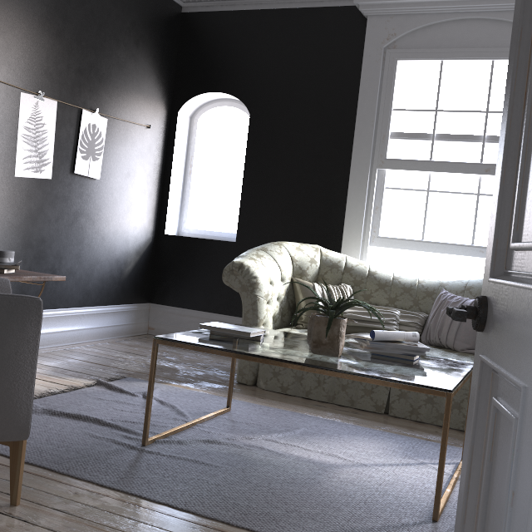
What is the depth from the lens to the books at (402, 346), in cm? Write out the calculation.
Edge pixels: (367, 342), (429, 347)
Actual size parallel to the image plane ≈ 33.7 cm
Size in the image = sqrt((429 - 367)^2 + (347 - 342)^2) = 62 px
Focal length ≈ 740 px
Distance from the camera = focal length * actual size / size in the image = 740 * 33.7 / 62 = 402.2 cm
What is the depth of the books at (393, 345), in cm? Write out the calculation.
Edge pixels: (359, 344), (429, 348)
Actual size parallel to the image plane ≈ 37.9 cm
Size in the image = sqrt((429 - 359)^2 + (348 - 344)^2) = 70 px
Distance from the camera = focal length * actual size / size in the image = 740 * 37.9 / 70 = 400.7 cm
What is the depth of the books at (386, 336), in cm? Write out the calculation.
Edge pixels: (353, 334), (419, 337)
Actual size parallel to the image plane ≈ 36.2 cm
Size in the image = sqrt((419 - 353)^2 + (337 - 334)^2) = 66 px
Distance from the camera = focal length * actual size / size in the image = 740 * 36.2 / 66 = 405.9 cm
